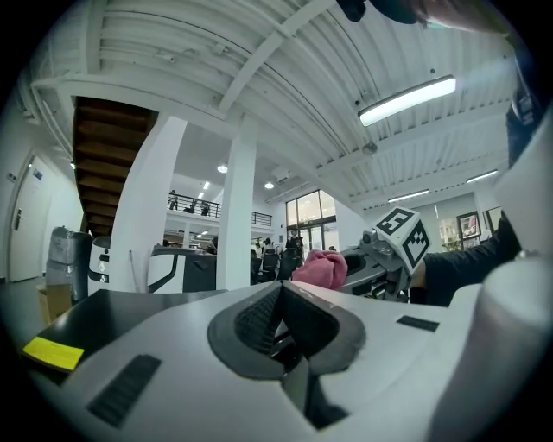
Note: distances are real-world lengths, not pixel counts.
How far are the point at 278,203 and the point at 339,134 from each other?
21.046 ft

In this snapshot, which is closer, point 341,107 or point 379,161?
point 341,107

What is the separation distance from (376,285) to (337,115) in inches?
73.68

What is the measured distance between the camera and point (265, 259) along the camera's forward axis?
3.189m

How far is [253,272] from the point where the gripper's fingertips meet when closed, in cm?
220.4

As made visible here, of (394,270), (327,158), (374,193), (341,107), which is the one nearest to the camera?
(394,270)

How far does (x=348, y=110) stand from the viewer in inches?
47.51

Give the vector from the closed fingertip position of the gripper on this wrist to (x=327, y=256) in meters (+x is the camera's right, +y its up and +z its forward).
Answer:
(0.062, -0.004, 0.071)

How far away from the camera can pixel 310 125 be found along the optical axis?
4.894ft

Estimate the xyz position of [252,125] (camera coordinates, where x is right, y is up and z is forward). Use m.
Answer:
(-0.320, 1.110, 1.367)

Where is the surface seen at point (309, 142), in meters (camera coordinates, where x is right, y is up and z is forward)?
(0.460, 1.136, 1.798)

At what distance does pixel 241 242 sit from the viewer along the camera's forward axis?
1.026 metres

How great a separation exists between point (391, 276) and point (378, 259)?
1.35 inches

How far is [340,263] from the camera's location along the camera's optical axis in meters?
0.170

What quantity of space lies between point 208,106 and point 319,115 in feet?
4.104

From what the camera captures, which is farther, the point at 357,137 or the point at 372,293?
the point at 357,137

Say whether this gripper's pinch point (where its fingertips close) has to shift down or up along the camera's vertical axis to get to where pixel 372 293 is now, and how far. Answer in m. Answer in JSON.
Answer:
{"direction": "down", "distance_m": 0.064}

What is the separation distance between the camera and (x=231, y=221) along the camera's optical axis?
100.2 centimetres

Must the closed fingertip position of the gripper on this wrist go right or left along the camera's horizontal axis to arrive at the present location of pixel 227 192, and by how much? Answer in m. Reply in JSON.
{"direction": "left", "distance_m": 0.473}

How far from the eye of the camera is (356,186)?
3.053 meters

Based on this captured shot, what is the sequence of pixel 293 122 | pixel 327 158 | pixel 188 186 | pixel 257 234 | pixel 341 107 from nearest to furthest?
pixel 341 107 < pixel 293 122 < pixel 327 158 < pixel 188 186 < pixel 257 234

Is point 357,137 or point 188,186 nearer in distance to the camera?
point 357,137

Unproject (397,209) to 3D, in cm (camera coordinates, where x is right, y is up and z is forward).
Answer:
(20.3, 1.4, 17.8)

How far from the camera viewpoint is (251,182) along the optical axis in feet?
3.958

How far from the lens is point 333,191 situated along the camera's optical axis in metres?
2.814

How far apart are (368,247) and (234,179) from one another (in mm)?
1118

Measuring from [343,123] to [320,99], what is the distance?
481mm
